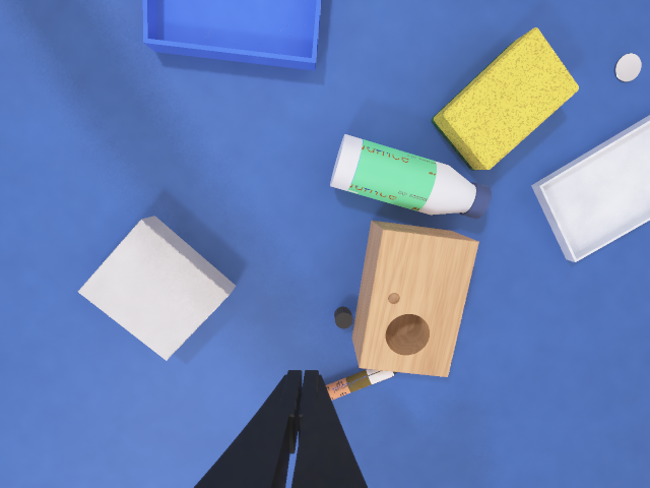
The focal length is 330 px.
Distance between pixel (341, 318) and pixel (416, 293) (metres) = 0.082
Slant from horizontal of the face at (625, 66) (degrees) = 0
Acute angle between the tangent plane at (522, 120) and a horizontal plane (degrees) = 0
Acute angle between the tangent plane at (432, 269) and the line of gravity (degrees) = 90
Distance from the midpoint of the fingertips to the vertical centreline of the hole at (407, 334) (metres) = 0.098
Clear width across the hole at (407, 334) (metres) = 0.038
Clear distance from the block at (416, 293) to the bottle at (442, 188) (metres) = 0.014
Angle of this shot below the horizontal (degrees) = 78
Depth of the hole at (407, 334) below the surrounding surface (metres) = 0.036
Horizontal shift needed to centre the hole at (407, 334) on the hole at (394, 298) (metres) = 0.036
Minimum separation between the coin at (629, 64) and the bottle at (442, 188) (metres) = 0.155
